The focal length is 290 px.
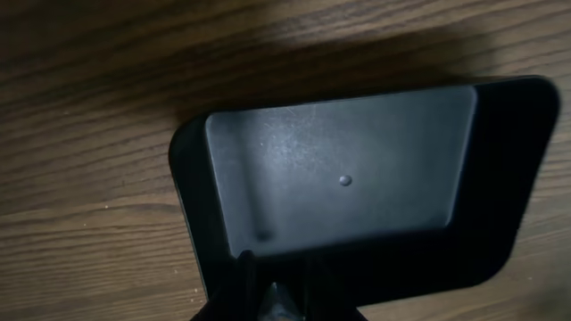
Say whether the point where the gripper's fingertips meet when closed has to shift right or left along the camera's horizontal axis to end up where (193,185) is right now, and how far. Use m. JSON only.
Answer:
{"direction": "left", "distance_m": 0.045}

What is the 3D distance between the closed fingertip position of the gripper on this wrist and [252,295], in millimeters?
23

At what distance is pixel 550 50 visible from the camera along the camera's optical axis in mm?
172

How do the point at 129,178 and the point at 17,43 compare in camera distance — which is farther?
the point at 129,178

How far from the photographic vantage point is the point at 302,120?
6.51 inches

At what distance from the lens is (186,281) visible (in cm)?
20.5

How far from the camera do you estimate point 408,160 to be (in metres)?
0.186

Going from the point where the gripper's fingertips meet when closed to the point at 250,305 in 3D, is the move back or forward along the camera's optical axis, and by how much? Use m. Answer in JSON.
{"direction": "back", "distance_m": 0.024}

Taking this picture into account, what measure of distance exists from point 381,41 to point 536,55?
102mm

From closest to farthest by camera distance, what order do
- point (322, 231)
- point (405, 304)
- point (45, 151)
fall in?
point (45, 151) → point (322, 231) → point (405, 304)

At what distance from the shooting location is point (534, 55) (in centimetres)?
17.2

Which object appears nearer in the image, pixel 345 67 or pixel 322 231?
pixel 345 67

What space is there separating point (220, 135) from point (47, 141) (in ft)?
0.304

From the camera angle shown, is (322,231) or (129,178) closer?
(129,178)

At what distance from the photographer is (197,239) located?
151 mm

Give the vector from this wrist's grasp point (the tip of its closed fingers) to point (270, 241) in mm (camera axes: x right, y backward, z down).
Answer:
(-6, -100, 19)

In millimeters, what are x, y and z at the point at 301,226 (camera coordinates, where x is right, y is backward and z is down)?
(15, -195, 44)

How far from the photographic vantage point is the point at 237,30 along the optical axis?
0.142m

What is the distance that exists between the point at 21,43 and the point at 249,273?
0.496 feet

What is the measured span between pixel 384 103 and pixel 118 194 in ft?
0.547

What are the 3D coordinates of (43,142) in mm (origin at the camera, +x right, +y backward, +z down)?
(-127, -155, -10)

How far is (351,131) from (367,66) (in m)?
0.038

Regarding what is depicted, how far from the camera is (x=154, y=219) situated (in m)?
0.181

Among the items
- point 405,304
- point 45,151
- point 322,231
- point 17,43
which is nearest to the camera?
point 17,43

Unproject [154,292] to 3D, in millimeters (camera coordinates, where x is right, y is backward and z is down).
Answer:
(-89, -206, 94)

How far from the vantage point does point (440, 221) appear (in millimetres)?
207

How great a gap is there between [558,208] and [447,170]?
0.388ft
